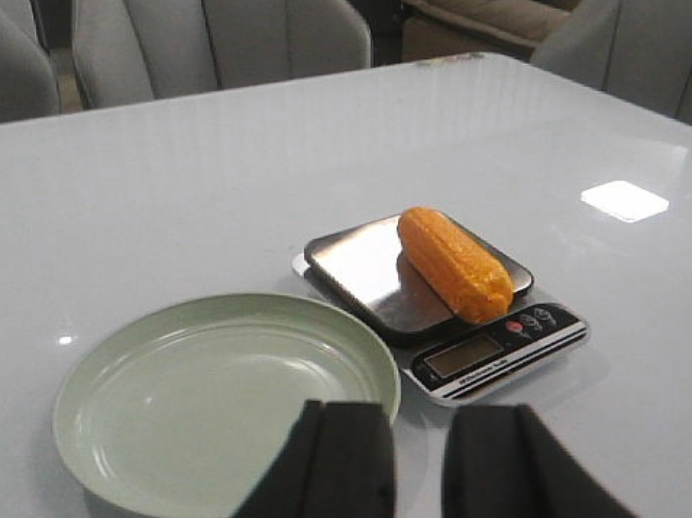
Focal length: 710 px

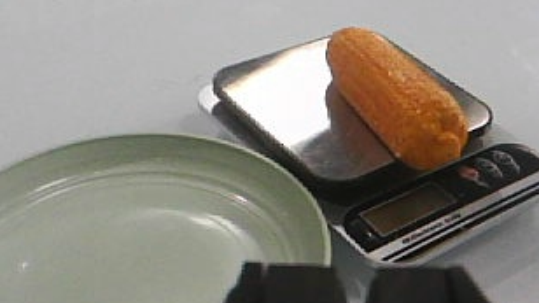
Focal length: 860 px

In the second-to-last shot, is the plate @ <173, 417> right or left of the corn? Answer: Left.
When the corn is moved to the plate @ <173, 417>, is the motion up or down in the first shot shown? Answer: Down.
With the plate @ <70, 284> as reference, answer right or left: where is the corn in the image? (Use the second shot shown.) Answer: Right.
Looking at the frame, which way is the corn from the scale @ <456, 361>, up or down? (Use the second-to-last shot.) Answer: Up.
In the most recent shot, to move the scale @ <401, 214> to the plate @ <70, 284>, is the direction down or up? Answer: Down.
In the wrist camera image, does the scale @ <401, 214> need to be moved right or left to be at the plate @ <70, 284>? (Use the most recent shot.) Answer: Left.
